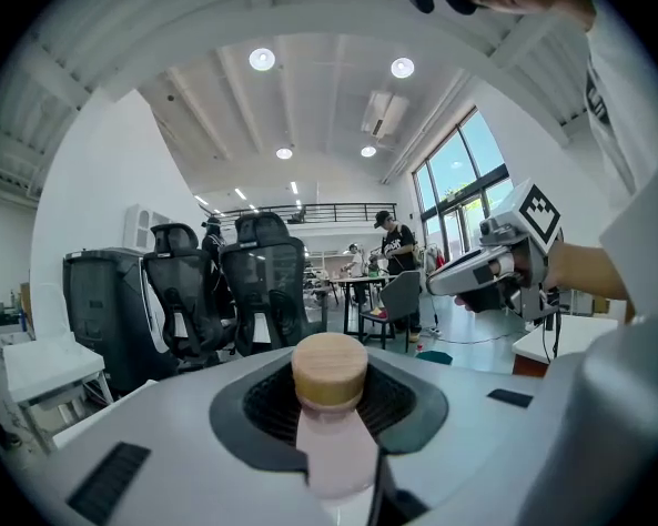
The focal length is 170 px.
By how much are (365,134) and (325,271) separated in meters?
4.790

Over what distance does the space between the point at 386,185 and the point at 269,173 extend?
4396mm

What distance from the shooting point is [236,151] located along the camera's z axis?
5101 millimetres

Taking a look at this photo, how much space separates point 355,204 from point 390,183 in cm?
175.9

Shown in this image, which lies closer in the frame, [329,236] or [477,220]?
[477,220]

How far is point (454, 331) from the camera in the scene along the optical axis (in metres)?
1.711

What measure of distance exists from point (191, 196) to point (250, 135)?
373.4 centimetres

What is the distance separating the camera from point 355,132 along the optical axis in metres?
4.684

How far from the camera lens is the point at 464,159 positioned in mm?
3178

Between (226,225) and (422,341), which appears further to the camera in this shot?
(226,225)

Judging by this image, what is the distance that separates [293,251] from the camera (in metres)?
0.784

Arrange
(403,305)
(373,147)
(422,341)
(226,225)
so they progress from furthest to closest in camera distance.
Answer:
(226,225) → (373,147) → (422,341) → (403,305)

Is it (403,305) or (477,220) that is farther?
(477,220)

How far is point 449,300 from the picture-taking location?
11.066 feet

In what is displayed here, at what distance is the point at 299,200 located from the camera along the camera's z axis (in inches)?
229.24

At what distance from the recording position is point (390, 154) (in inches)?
209.80

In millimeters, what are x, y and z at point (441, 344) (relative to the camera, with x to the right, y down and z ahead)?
(1175, 856, 1460)

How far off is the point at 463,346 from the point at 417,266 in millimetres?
1002

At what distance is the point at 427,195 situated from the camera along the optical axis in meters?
4.838

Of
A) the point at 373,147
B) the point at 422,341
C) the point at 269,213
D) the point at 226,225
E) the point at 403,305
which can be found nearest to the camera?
the point at 269,213

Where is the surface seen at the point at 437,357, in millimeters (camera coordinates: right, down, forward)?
(671, 586, 844)

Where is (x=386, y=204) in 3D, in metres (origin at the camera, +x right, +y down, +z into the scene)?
(2.184, -2.217, 5.981)

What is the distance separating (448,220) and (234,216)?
716.1cm
